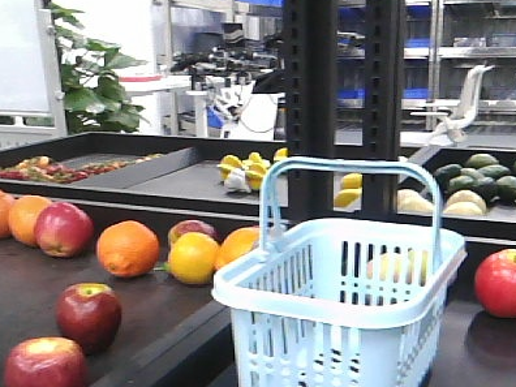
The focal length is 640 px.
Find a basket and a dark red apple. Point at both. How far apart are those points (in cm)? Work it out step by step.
Basket: at (335, 319), depth ≈ 51.8 cm
Dark red apple: at (46, 369), depth ≈ 62.5 cm
Gap in the image plane ≈ 27.7 cm
Depth gap = 62.5 - 51.8 = 10.7 cm
Straight-line distance = √(gap in the image plane² + depth gap²) = √(27.7² + 10.7²) = 29.7 cm
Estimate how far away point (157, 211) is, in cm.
118.8
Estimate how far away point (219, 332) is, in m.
0.69
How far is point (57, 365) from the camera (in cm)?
63.1
